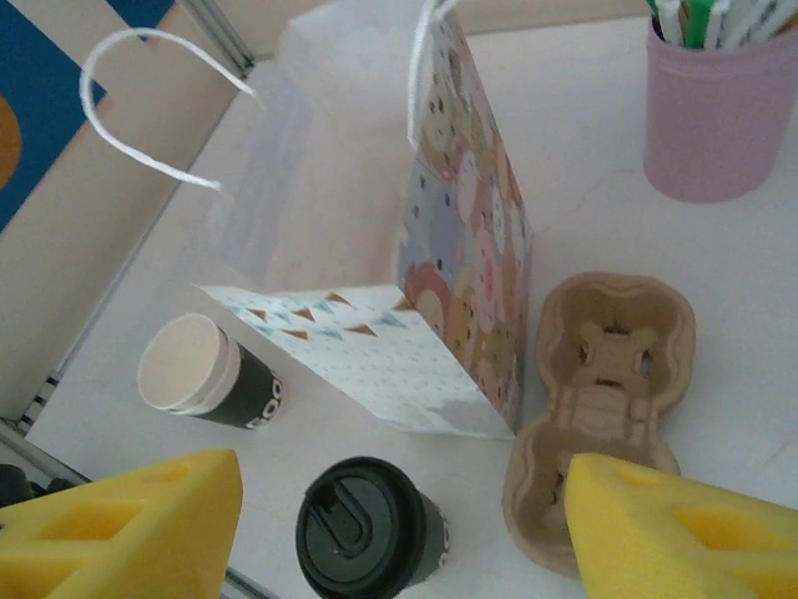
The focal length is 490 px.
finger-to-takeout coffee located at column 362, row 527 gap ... 23.0 centimeters
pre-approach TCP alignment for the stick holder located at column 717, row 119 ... Right 23.3 centimeters and up 3.0 centimeters
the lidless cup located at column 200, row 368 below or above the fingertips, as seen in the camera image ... Above
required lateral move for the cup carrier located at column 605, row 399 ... Right
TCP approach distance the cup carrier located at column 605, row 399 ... 20.2 centimeters
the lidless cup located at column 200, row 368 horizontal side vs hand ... Left
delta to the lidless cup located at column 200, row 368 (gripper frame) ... Left 16.7 centimeters, down 16.1 centimeters and forward 26.6 centimeters
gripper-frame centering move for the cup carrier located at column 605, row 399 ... Right 14.0 centimeters and down 14.0 centimeters
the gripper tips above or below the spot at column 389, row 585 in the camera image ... Above
